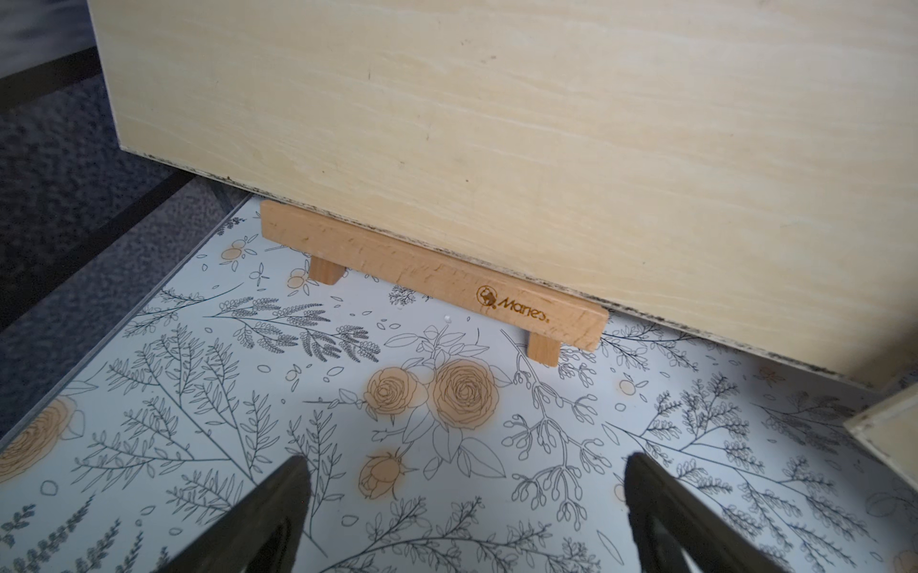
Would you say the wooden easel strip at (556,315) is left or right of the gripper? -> Right.
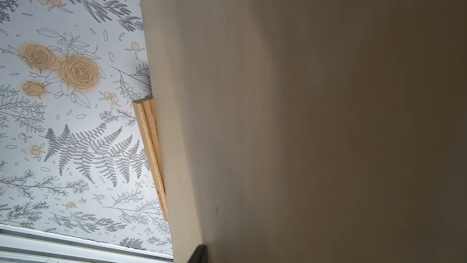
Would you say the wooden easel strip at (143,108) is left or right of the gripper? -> Left.
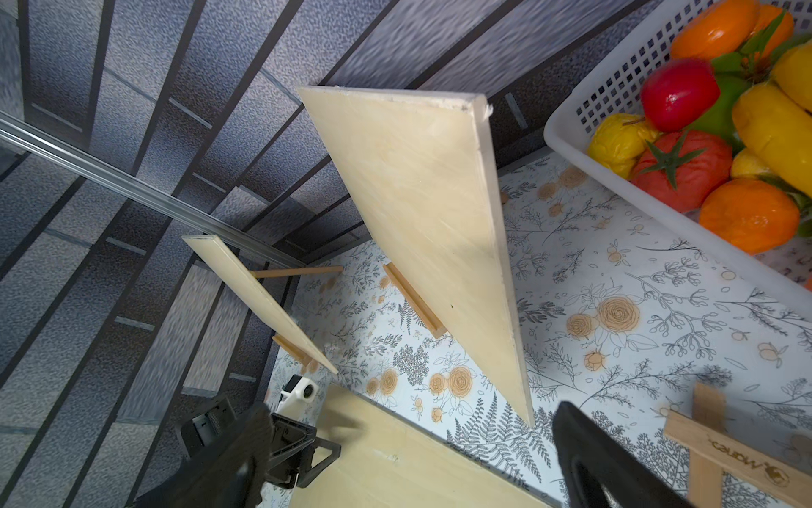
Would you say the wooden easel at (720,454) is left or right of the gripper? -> Right.
